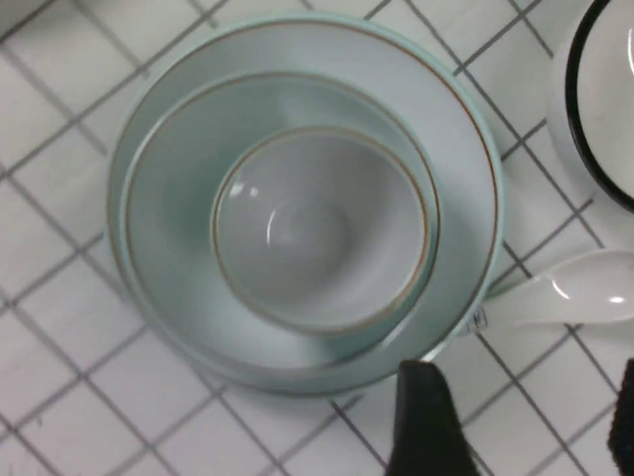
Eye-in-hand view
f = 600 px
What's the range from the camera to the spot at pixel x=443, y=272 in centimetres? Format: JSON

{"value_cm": 27.7}

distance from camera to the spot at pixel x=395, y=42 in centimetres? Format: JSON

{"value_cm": 26.1}

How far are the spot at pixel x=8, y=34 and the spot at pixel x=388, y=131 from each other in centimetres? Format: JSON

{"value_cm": 16.8}

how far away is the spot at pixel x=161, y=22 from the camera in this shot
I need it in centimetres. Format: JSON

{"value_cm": 26.7}

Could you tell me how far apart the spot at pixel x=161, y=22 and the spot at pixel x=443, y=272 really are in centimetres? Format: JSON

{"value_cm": 16.9}

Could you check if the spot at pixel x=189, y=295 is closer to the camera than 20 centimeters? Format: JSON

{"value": false}

